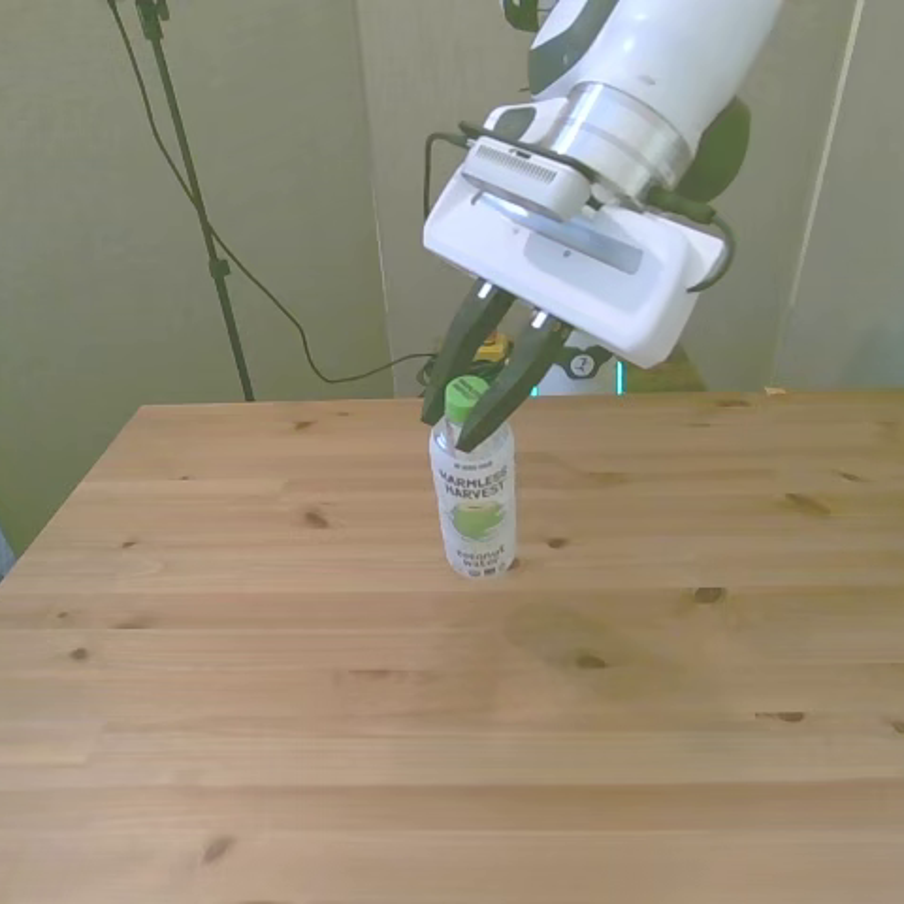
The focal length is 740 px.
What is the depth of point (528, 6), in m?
0.81
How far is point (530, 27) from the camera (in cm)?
83.5
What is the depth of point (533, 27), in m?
0.83
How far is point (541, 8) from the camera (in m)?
0.81
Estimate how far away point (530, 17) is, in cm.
81.8
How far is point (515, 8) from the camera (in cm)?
81.3
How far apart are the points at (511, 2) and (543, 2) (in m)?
0.04
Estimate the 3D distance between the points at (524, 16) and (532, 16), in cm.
0.9
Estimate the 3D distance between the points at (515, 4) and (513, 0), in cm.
0.4
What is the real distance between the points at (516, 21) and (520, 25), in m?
0.007
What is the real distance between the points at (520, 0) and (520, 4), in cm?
0.4
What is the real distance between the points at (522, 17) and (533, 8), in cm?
1.9
